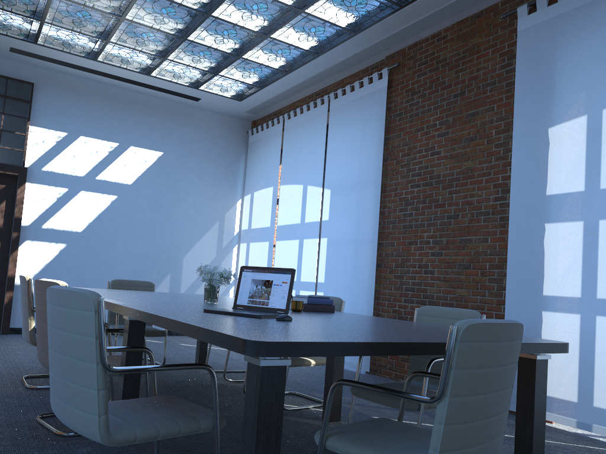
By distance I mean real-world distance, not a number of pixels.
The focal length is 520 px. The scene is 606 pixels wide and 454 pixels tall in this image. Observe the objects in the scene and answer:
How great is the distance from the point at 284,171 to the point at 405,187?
2.79 meters

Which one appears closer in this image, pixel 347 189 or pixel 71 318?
pixel 71 318

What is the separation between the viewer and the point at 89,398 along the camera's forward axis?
1.94m

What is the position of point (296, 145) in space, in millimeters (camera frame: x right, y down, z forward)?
(-97, -1599, 8197)

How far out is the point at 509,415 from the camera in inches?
181

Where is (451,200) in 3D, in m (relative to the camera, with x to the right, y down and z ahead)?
(1.57, -0.50, 5.55)

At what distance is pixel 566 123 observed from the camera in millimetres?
4477

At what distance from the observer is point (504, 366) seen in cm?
198

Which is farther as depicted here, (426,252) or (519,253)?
(426,252)

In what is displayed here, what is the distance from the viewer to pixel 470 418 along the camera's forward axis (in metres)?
1.85

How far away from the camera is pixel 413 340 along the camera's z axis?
208 centimetres

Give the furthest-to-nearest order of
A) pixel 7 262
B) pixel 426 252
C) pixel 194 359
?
pixel 7 262, pixel 194 359, pixel 426 252

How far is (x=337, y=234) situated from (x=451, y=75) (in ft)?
8.07

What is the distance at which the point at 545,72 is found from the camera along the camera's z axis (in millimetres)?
4692

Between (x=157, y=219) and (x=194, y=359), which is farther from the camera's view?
(x=157, y=219)

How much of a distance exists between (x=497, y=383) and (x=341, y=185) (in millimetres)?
5320

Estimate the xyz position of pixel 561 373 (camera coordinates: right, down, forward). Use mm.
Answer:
(2117, 1031, 4287)

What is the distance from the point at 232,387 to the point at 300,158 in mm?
4172

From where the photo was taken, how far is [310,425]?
3781 millimetres

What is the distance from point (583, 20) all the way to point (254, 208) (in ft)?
19.2

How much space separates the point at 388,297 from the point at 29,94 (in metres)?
6.00

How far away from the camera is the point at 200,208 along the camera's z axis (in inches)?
363

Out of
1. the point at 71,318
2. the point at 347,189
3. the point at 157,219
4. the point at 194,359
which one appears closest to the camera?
the point at 71,318
